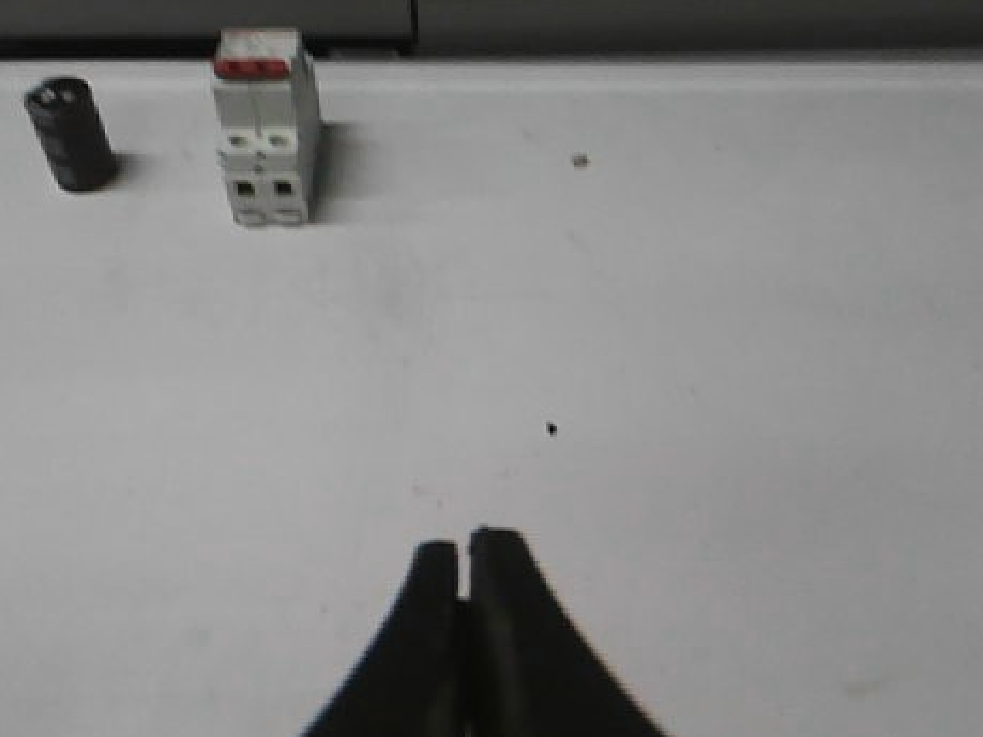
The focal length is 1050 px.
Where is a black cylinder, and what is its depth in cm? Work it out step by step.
Position in the image: (65, 114)
Opposite edges: (49, 79), (95, 188)
Apparent size = √((95 − 49)² + (188 − 79)²) = 118 px
Real size ≈ 5.3 cm
Depth = focal length × real size / apparent size = 1050 × 5.3 / 118 = 47.2 cm
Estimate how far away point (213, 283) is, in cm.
46.6
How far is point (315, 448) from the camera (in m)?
0.403
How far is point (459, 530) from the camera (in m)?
0.377
